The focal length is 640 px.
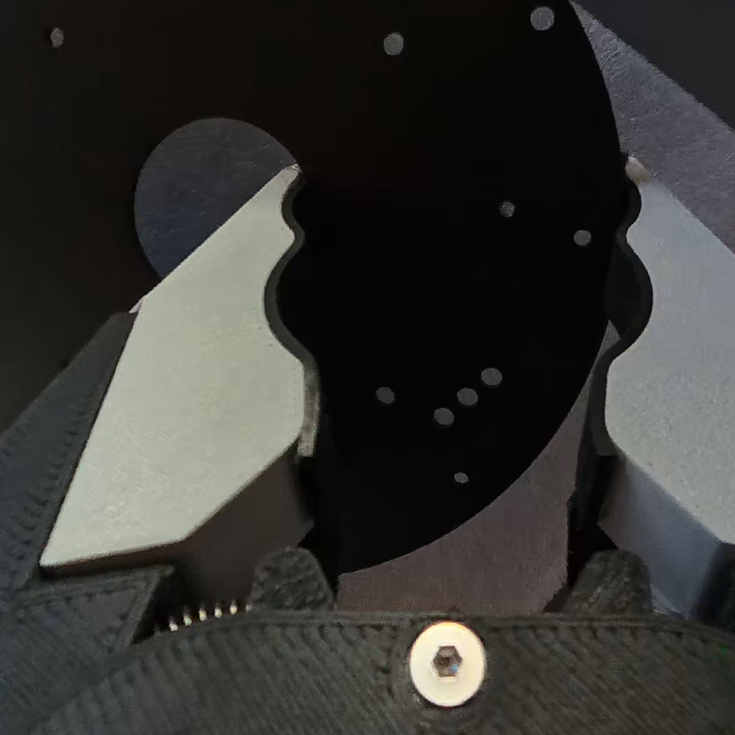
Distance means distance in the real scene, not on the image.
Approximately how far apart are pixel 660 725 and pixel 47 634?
0.169ft

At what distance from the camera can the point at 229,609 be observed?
0.079 metres

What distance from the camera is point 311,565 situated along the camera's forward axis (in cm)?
6.8

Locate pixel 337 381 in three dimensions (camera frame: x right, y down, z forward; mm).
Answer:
(-5, 1, 138)

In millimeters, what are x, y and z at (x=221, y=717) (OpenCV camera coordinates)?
(-10, 24, 57)

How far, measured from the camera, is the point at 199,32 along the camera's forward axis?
11.9 centimetres

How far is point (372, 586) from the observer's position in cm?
18.8

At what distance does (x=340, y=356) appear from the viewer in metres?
0.136

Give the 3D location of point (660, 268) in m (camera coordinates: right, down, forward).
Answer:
(0.045, -0.015, 0.091)

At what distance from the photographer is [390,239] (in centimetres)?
12.4

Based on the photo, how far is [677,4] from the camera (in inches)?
5.36

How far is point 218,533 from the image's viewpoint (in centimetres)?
7.3

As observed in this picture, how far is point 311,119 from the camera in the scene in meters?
0.119
